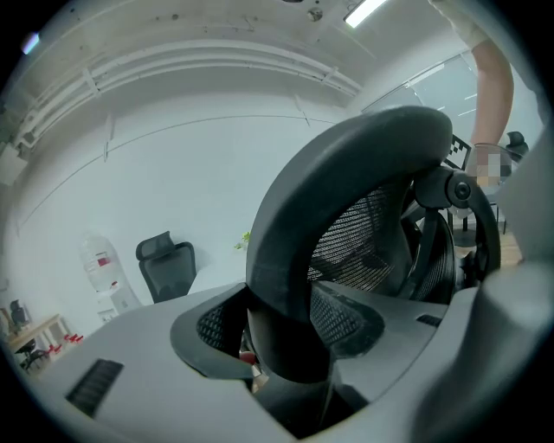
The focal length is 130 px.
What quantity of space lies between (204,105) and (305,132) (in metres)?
1.373

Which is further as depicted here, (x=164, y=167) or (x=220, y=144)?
(x=220, y=144)

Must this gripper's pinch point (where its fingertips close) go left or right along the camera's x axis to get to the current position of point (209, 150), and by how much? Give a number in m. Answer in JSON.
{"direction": "left", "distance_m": 0.686}

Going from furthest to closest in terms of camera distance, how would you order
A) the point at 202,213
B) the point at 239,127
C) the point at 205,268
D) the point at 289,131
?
1. the point at 289,131
2. the point at 239,127
3. the point at 202,213
4. the point at 205,268

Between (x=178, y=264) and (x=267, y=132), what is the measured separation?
1.660 m

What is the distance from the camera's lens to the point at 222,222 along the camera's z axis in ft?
3.827

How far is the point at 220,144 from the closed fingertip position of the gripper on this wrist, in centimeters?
150.4

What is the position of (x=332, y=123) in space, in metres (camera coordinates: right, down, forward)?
(1.019, -1.749, 1.987)

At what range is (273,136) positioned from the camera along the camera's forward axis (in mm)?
1464

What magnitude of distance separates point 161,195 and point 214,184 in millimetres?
506

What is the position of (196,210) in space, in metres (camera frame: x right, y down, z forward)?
(-0.732, -0.073, 1.078)

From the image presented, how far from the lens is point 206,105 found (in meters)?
1.159

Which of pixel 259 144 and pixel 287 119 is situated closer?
pixel 259 144

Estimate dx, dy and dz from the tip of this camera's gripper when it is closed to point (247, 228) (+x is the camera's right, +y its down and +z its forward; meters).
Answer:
(-0.299, 0.045, 1.144)

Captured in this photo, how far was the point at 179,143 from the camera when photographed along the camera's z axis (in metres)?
1.034

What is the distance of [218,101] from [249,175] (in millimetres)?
1091

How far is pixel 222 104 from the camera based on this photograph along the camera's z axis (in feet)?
4.068

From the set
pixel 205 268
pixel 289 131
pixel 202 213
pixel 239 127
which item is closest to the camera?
pixel 205 268

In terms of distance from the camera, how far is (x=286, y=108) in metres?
1.609

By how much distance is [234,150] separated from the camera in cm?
126.0

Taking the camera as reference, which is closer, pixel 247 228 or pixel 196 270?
pixel 196 270

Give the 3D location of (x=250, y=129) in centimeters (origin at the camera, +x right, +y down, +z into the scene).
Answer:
(-31.1, -105.2, 135.5)

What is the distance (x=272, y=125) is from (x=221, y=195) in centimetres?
111.2

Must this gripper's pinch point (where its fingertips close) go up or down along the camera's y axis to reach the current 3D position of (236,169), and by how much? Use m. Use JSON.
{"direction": "up", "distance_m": 0.560}

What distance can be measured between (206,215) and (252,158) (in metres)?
0.761

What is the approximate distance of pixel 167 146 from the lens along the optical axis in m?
0.982

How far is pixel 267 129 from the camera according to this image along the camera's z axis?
1.444 meters
